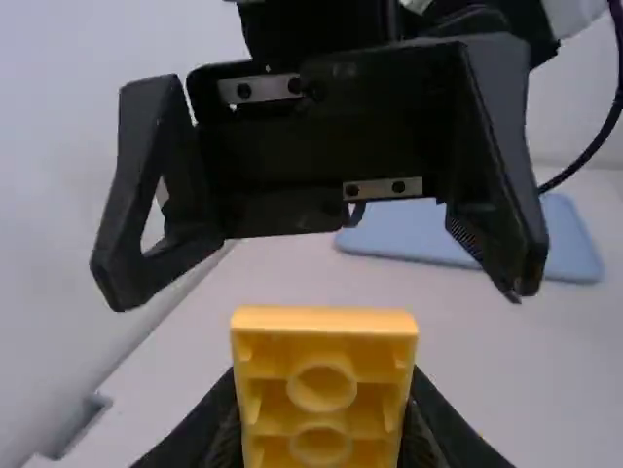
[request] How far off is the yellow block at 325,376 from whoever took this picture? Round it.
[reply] approximately 7 cm
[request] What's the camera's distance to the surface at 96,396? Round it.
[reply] approximately 40 cm
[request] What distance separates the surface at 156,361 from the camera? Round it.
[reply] approximately 44 cm
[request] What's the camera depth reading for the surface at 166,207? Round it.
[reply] approximately 14 cm
